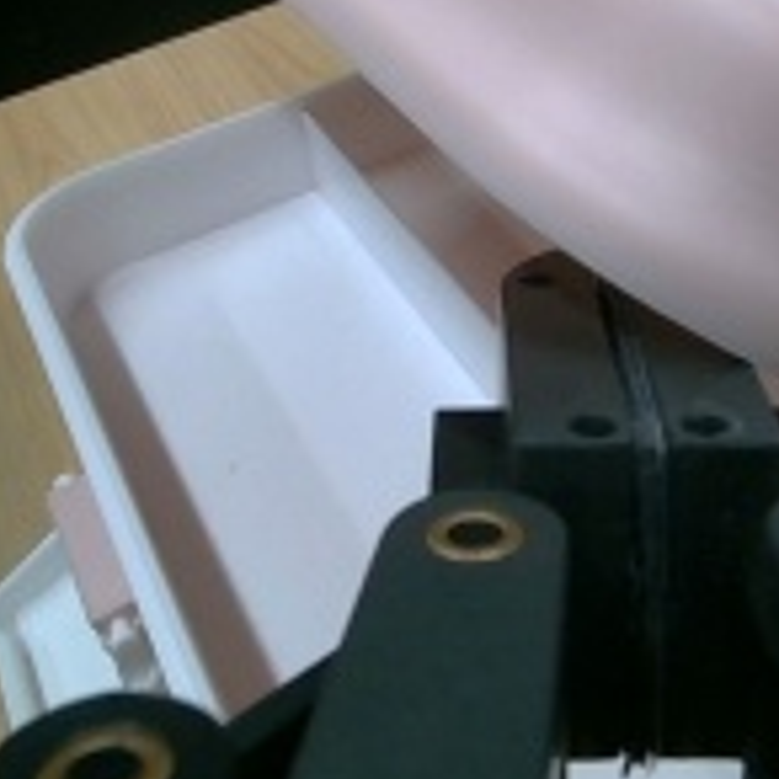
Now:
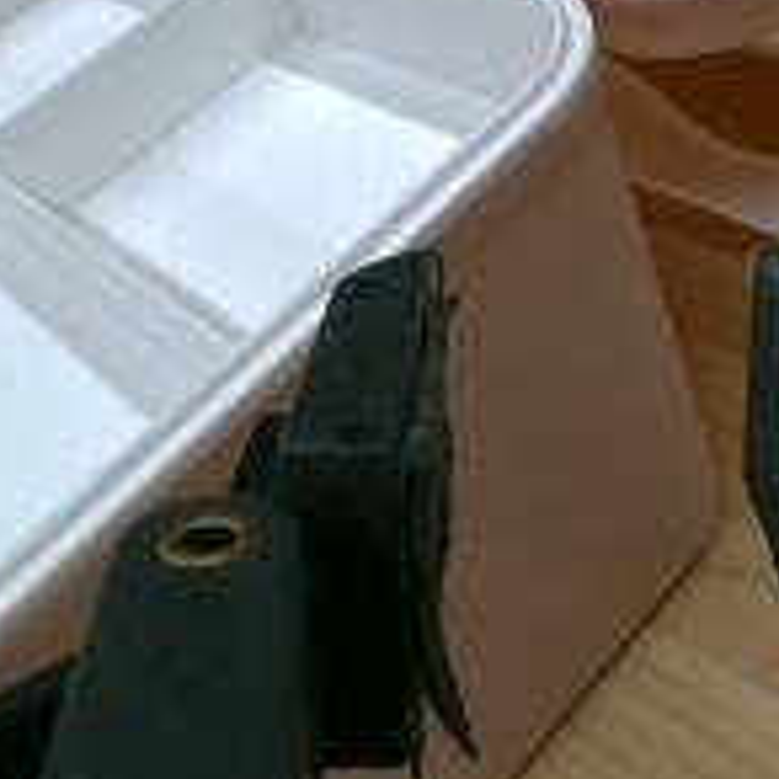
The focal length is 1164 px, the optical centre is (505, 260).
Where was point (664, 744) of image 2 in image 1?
out of view
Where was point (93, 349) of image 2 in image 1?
hidden
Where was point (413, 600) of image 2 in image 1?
on the gripper
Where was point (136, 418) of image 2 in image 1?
hidden
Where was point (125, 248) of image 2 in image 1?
hidden
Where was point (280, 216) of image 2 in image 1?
out of view
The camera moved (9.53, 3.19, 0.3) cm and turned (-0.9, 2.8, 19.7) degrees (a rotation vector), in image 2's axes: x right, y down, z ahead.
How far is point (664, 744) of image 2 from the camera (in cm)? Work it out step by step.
Same point in image 1: out of view, so can't triangulate
Depth ≈ 22.9 cm
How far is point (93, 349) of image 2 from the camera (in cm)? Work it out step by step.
Same point in image 1: hidden, so can't triangulate
Depth ≈ 19.7 cm
